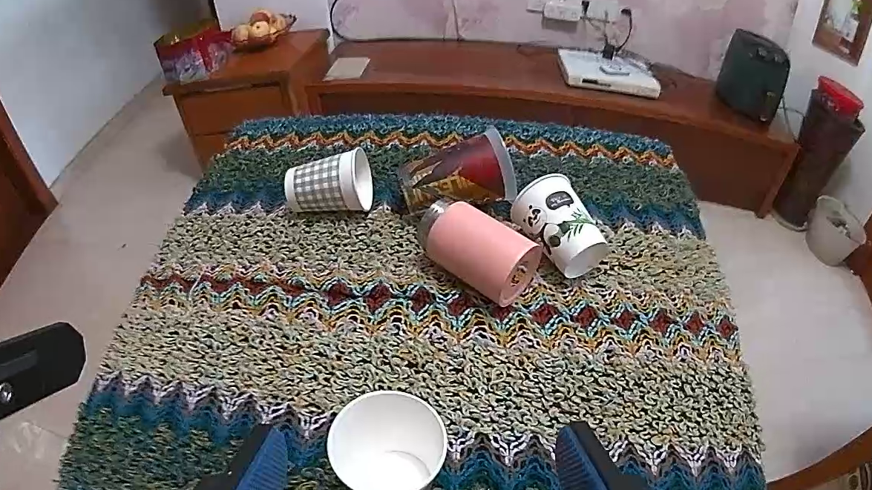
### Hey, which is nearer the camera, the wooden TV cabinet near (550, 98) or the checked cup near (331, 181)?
the checked cup

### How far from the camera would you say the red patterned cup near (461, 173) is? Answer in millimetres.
447 millimetres

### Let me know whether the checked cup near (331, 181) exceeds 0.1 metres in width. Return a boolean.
false

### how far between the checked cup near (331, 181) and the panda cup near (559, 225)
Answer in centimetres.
23.4 centimetres

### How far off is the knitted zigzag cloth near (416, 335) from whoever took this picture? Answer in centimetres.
40.7 centimetres

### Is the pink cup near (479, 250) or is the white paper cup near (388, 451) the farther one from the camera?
the pink cup

